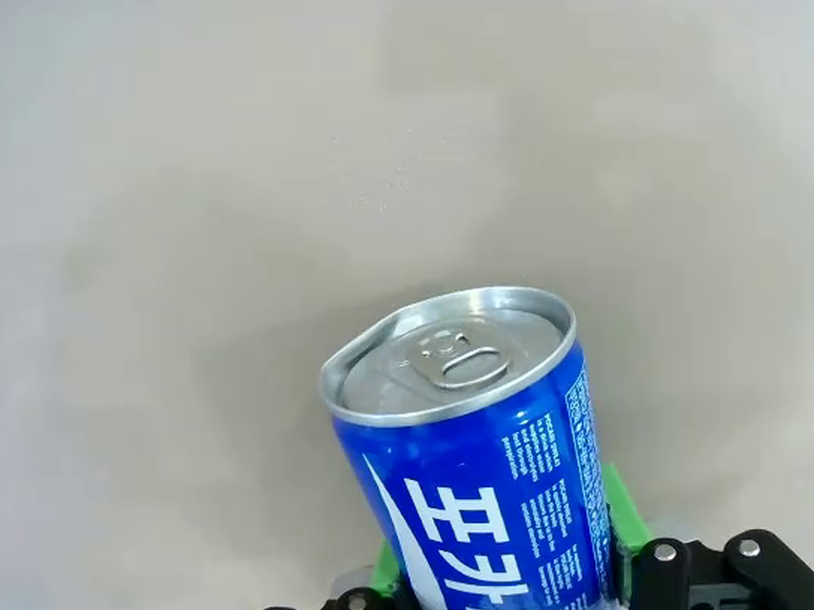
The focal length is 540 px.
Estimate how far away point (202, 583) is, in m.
0.187
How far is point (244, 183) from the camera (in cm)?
12.0
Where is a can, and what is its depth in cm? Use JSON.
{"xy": [458, 399], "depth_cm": 8.8}
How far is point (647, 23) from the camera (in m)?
0.105
